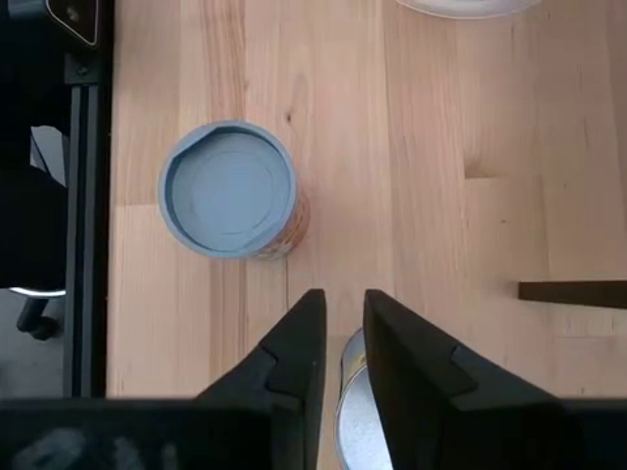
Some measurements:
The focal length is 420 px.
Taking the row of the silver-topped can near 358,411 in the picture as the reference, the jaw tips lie above it.
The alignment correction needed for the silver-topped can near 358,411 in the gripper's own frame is 0.008 m to the right and 0.067 m down.
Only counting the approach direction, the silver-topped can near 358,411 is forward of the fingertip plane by 0.035 m.
